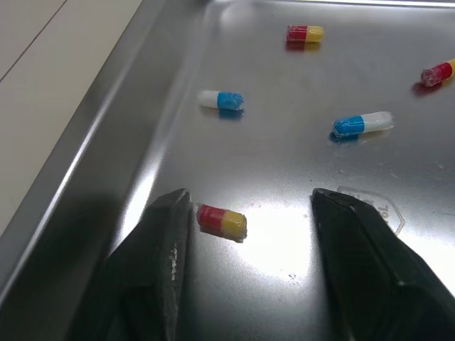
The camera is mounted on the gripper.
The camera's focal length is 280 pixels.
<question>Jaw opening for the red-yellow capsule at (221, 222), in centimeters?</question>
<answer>1.0 cm</answer>
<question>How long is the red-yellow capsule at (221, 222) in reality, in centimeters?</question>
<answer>It's 1.9 cm long.</answer>
